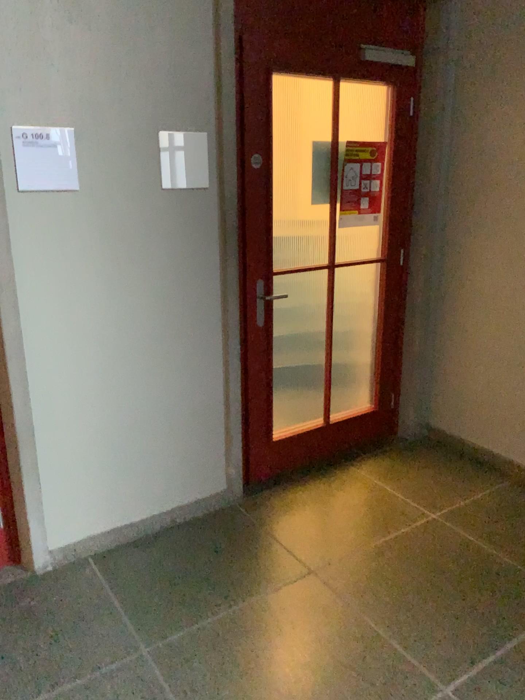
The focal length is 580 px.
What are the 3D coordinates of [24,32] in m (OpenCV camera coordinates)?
(-0.79, -1.03, 1.94)

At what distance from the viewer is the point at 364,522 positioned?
106 inches

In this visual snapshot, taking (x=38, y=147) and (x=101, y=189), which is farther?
(x=101, y=189)

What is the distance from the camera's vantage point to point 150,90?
7.25ft

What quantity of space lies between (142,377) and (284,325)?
0.77 meters

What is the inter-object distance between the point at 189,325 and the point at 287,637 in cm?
128

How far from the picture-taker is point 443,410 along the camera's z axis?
348cm

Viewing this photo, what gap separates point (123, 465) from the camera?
250 centimetres

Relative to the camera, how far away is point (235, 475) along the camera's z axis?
2812 mm

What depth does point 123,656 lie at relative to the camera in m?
1.94

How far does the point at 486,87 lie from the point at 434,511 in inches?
82.8

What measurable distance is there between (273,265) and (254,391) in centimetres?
62

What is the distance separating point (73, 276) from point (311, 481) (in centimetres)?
162

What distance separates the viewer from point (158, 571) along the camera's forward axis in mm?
2371

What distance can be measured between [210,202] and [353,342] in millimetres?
1174

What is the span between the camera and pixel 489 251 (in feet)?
9.96

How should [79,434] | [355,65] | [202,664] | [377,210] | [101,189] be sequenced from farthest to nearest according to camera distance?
[377,210] > [355,65] > [79,434] > [101,189] > [202,664]

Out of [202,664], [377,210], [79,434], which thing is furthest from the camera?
[377,210]

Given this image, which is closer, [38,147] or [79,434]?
[38,147]

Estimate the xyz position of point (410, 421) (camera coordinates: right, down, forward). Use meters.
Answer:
(0.91, 0.48, 3.56)

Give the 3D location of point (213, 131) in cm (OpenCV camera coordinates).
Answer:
(-20, -87, 239)

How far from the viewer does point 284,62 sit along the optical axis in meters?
2.57

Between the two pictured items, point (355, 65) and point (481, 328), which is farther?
point (481, 328)
